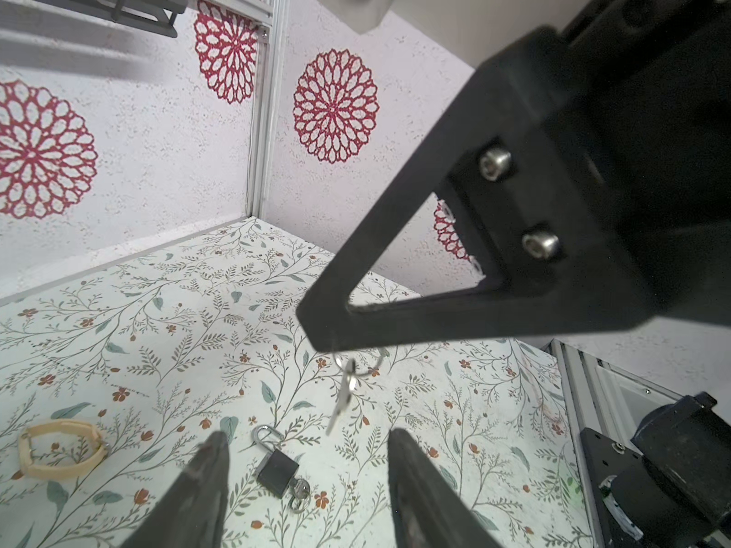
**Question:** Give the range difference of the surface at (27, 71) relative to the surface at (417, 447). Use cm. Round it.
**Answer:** 23 centimeters

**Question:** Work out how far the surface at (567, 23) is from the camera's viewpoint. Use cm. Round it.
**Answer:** 8 centimeters

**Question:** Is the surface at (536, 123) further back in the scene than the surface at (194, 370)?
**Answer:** no

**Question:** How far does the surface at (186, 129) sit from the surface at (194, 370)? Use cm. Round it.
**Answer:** 45 centimeters

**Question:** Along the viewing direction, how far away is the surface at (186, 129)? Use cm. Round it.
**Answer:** 55 centimeters

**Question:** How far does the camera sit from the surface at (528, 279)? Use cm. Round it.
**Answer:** 9 centimeters

